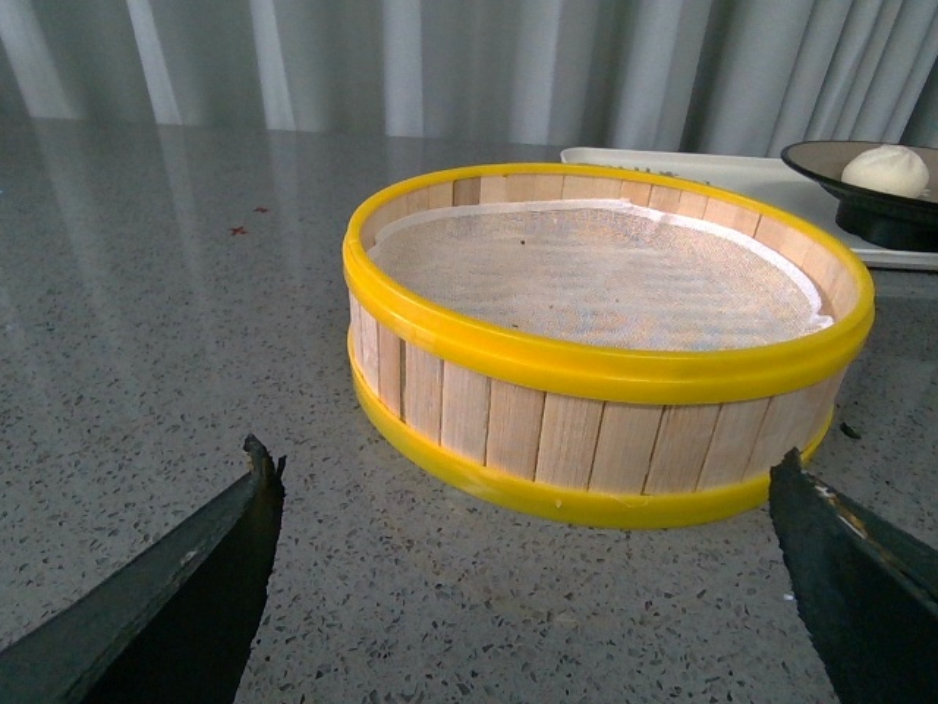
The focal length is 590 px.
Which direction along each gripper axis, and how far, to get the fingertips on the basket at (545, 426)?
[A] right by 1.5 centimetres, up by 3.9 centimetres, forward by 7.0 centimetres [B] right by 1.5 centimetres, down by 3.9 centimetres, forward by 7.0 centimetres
B
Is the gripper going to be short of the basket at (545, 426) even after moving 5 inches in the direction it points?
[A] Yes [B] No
B
